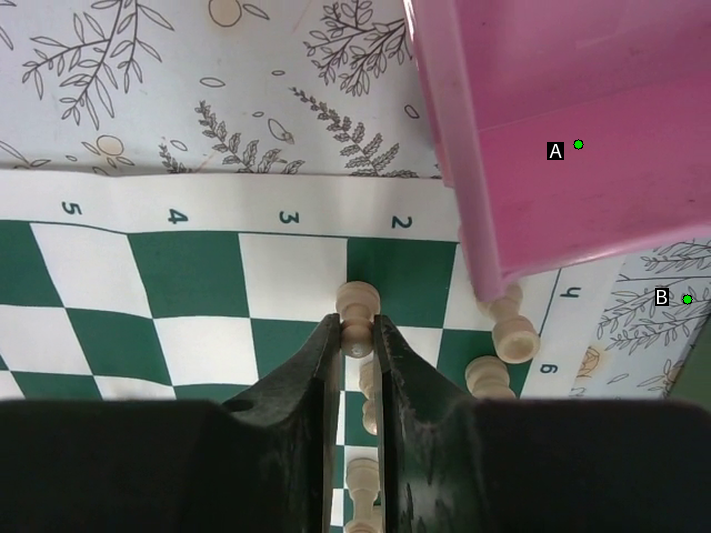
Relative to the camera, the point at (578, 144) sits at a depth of 99 mm.
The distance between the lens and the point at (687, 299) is 156 mm.
